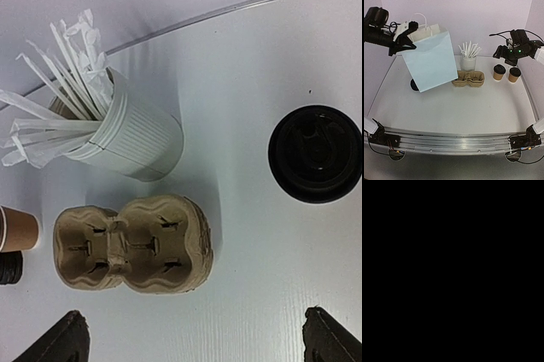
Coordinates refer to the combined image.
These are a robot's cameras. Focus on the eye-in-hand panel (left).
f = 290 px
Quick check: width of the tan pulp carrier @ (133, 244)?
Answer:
Approximately 10.0 centimeters.
